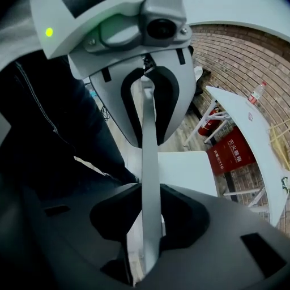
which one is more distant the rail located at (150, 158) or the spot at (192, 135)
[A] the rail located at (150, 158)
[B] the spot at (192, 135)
B
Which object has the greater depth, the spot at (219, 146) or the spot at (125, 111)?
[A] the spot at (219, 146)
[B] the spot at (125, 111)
A
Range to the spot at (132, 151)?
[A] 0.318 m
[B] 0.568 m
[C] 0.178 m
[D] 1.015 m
D
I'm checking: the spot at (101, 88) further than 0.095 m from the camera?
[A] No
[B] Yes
A
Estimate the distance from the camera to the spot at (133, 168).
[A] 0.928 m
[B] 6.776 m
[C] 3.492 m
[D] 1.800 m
A
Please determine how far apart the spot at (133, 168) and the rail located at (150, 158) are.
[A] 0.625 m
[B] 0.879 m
B
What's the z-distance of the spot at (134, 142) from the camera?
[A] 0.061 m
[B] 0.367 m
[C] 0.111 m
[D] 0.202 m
C
